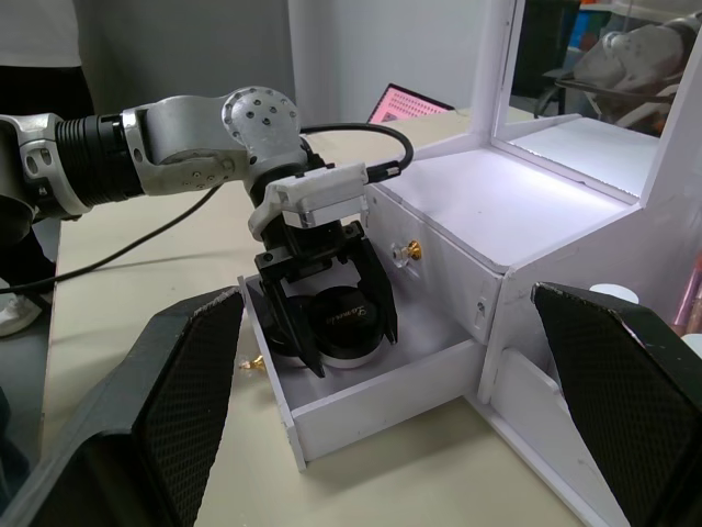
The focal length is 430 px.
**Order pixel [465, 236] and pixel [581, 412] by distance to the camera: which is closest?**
Pixel [581, 412] is in front.

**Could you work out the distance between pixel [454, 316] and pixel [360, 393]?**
~78 mm

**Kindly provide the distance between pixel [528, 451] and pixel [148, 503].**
approx 248 mm

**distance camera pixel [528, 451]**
255 mm.

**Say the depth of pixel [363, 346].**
Somewhere near 296 mm.

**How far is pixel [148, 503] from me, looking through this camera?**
Roughly 63 mm from the viewpoint.

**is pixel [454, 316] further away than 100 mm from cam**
Yes.

